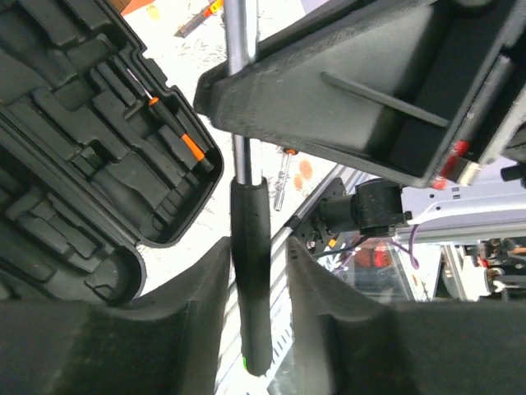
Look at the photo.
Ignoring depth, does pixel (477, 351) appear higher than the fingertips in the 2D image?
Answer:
No.
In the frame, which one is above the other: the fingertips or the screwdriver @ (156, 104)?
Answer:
In the frame, the screwdriver @ (156, 104) is above the fingertips.
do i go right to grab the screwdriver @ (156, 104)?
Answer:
No.
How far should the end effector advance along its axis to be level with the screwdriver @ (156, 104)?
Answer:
Close to 0.198 meters.
